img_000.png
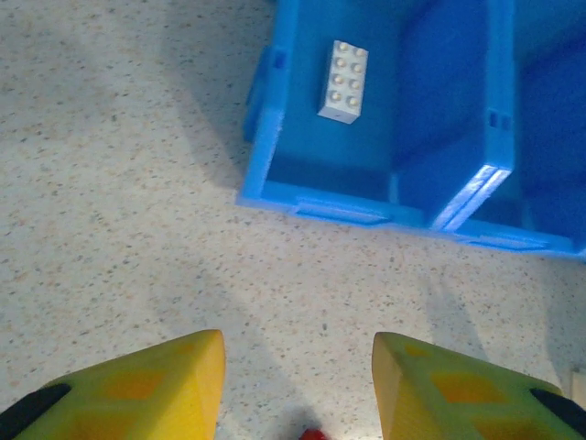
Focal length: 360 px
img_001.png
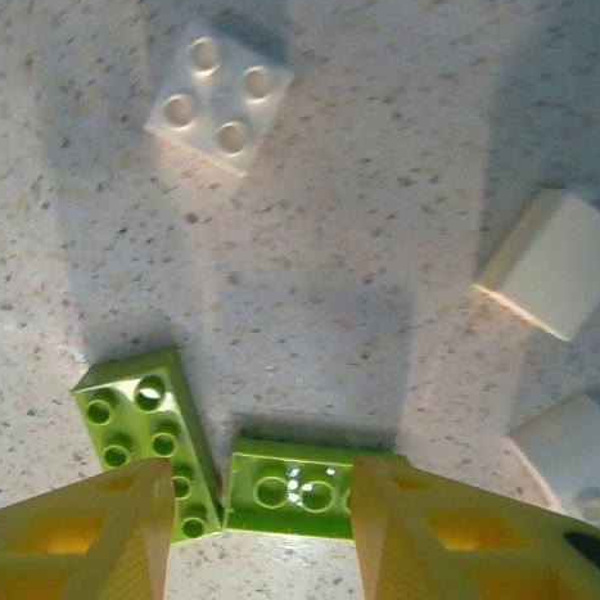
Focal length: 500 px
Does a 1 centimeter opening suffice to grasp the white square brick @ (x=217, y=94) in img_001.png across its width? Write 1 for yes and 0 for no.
0

